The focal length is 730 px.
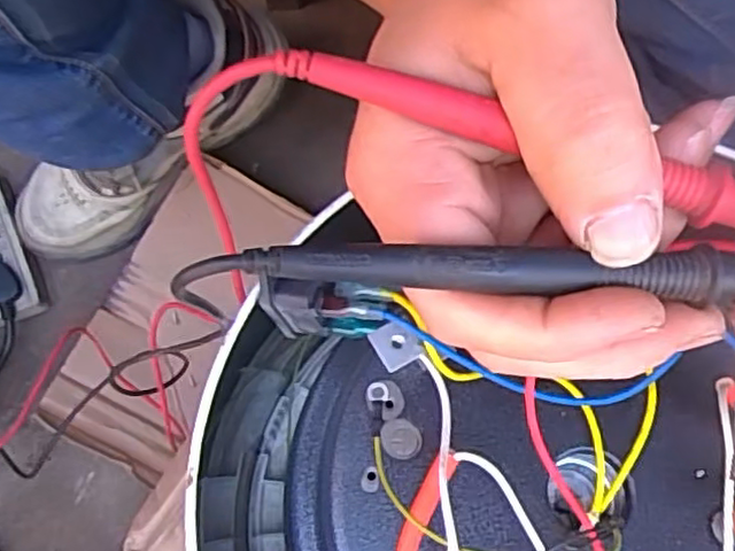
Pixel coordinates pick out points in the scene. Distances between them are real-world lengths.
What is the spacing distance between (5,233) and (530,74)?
23.50 inches

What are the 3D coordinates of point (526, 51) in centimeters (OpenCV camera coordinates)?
(3.4, -4.7, 15.9)

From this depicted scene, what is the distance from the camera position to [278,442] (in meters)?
0.397

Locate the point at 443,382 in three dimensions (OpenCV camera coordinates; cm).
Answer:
(2.5, 3.6, 24.5)

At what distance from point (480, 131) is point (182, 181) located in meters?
0.501

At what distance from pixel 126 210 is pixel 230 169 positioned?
0.095 meters

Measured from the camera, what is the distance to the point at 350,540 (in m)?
0.254

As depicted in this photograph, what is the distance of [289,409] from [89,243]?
32.4 cm

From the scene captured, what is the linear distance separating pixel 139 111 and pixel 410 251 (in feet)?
1.144

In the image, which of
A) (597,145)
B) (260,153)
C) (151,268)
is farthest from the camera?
(260,153)

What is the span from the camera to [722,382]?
247mm

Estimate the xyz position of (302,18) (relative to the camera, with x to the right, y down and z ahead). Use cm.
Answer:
(-6.5, -25.4, 73.9)

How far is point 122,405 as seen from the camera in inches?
22.63

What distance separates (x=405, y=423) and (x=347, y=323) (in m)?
0.045

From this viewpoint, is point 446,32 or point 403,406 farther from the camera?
point 403,406

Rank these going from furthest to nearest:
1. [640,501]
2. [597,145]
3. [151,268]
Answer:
[151,268] > [640,501] > [597,145]

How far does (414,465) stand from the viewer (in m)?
0.263

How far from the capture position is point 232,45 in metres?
0.542

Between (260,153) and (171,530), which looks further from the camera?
(260,153)

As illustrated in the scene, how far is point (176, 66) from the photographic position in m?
0.483

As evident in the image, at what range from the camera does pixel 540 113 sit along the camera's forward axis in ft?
0.513

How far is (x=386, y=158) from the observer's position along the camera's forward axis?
172 mm
